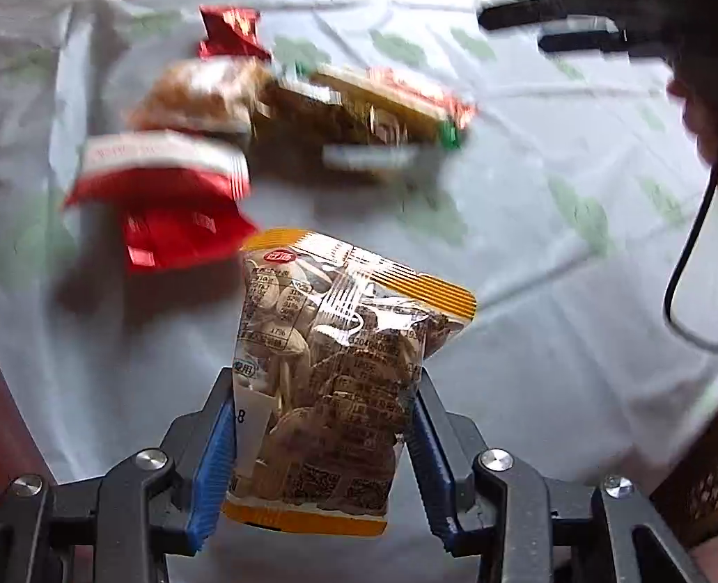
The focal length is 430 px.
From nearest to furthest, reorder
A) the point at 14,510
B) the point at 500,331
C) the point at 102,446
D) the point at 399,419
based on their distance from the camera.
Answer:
the point at 14,510 < the point at 399,419 < the point at 102,446 < the point at 500,331

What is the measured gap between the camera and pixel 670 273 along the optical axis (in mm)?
250

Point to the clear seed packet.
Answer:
(332,377)

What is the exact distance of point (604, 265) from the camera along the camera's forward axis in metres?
0.237

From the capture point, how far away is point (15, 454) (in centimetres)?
10.6

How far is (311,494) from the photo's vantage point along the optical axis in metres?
0.100

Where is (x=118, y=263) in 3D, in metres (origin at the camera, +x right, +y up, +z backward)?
(-0.112, 0.012, -0.177)

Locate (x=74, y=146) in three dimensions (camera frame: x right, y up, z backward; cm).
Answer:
(-17.3, 8.7, -20.9)

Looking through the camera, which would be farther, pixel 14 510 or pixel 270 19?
pixel 270 19

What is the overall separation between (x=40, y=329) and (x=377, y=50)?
32.0 centimetres

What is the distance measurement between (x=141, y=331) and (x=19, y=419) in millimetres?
68

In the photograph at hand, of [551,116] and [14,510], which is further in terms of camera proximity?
[551,116]

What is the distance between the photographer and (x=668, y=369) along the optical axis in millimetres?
207

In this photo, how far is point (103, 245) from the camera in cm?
18.1

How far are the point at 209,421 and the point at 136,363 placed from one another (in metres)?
0.089

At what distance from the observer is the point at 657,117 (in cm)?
39.7

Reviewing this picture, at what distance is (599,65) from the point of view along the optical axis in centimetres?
43.0

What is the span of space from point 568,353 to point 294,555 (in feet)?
0.517
